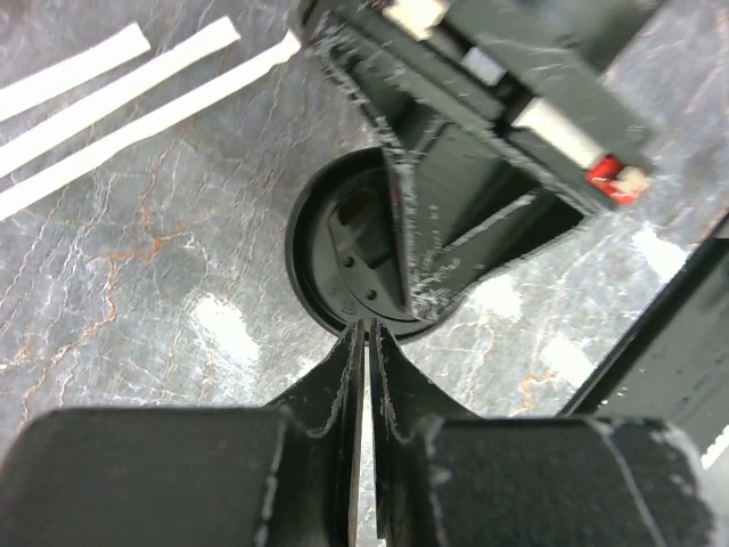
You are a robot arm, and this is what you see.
### How far is the spot at pixel <317, 212> from me, looking through this camera?
18.3 cm

### Which has the larger depth value, the spot at pixel <625, 307> or the spot at pixel <542, 108>?
the spot at pixel <625, 307>

### Relative to the camera, is the spot at pixel <141, 155> nearer than the spot at pixel <622, 66>? (Y/N)
Y

### How far does the camera sit from the spot at pixel <497, 63>?
9.6 cm

### how far apart the spot at pixel <141, 155> and the spot at pixel <625, 307>
35.1 cm

### camera to the spot at pixel <301, 356> distance pls
29.2 cm

